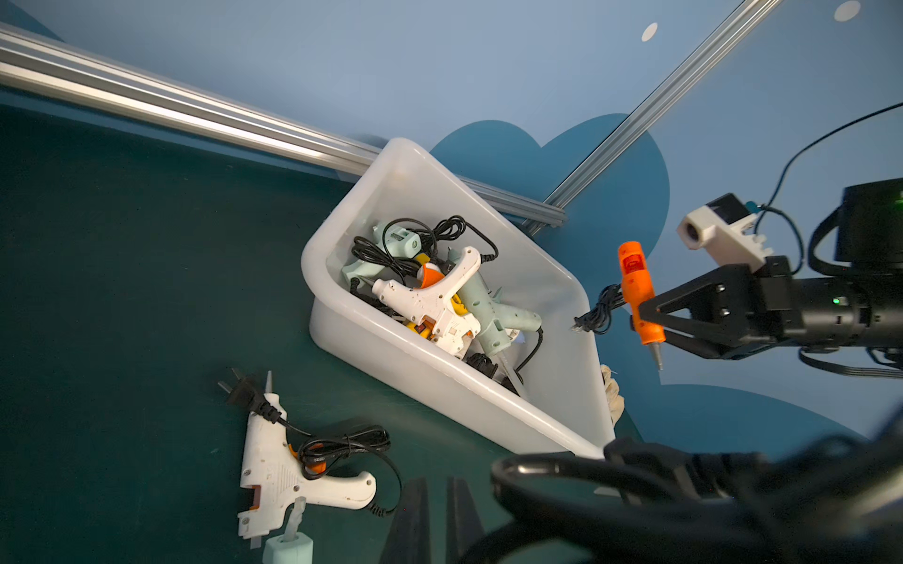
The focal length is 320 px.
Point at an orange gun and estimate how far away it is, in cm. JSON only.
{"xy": [637, 290], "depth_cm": 31.5}
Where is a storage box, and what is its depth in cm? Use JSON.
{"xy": [406, 186], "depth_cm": 45.9}
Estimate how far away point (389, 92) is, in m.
0.428
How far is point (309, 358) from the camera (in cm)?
32.9
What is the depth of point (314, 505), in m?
0.274
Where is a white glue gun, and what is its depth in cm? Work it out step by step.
Position in the image: (271, 466)
Edge pixels: (241, 474), (374, 492)
Apparent size = sqrt((374 - 241)^2 + (492 - 474)^2) = 134 px
True size: about 11.0 cm
Distance = focal length * true size / apparent size = 320 * 11.0 / 134 = 26.3 cm
